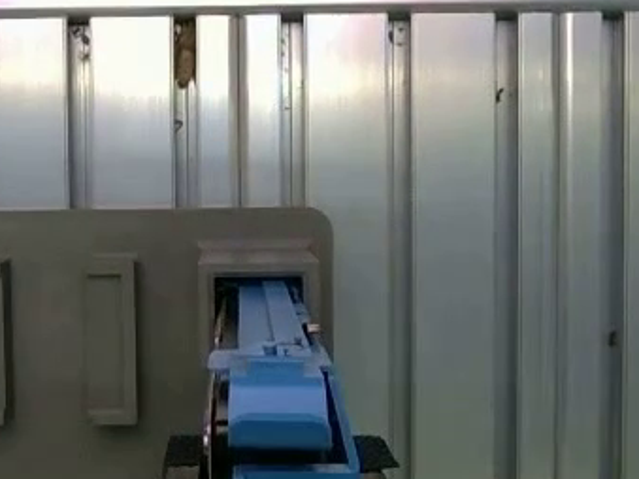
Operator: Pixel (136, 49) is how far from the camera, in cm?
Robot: about 27.0 centimeters
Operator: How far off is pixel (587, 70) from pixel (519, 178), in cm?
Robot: about 4.8 centimeters
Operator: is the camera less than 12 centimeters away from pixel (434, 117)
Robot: no
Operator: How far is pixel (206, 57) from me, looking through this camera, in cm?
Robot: about 27.3 centimeters
